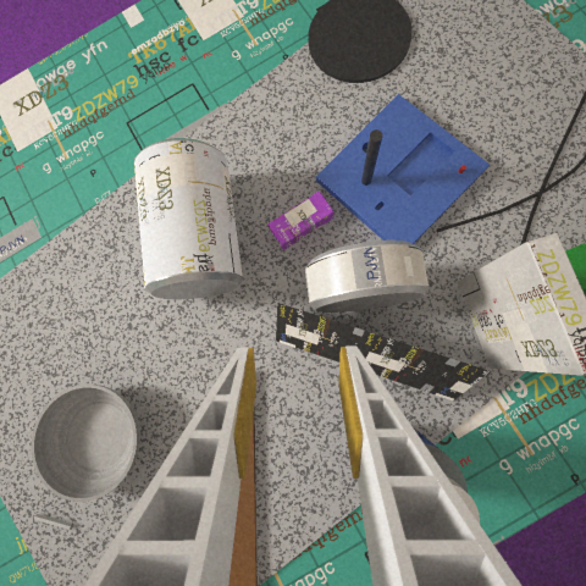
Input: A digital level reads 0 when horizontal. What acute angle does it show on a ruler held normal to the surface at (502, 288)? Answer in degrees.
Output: 0 degrees.
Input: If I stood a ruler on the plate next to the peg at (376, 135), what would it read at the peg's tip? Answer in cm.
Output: 6.8 cm.
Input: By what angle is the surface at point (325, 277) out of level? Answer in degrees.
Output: 44 degrees.
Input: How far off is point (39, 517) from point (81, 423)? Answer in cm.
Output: 8.0 cm.
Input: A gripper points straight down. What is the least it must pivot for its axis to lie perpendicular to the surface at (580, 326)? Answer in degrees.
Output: 0 degrees.
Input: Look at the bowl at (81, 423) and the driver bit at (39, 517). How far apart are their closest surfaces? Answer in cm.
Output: 3.3 cm.
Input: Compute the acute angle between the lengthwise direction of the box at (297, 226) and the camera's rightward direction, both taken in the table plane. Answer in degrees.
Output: 32 degrees.
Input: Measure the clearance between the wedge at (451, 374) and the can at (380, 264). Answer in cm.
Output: 0.4 cm.
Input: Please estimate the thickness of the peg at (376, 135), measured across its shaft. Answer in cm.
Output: 0.9 cm.
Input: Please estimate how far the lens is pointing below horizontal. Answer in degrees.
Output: 79 degrees.
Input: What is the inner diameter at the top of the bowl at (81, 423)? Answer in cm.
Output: 8.3 cm.
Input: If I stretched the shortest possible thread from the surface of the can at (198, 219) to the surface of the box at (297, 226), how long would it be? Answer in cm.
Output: 2.7 cm.
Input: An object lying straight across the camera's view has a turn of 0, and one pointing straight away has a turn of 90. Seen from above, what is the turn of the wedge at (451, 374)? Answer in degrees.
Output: 18 degrees.
